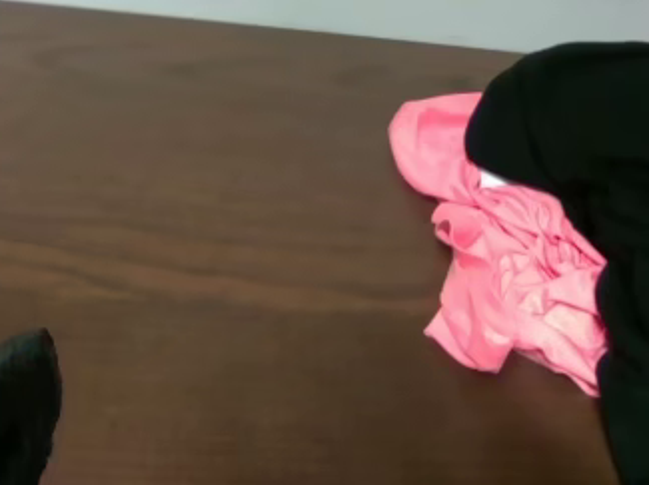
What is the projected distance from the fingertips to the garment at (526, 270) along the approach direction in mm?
199mm
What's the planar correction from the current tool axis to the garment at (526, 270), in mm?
right 72mm; down 119mm
